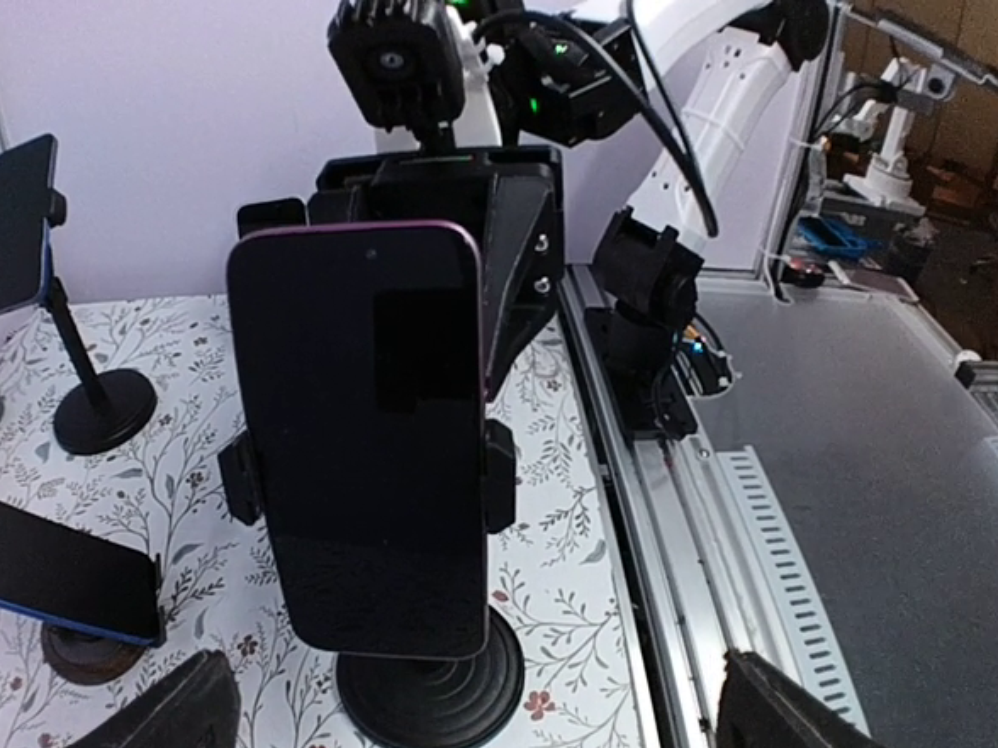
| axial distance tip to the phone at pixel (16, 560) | 127 millimetres. |
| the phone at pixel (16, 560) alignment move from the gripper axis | Left 268 millimetres, down 108 millimetres. |
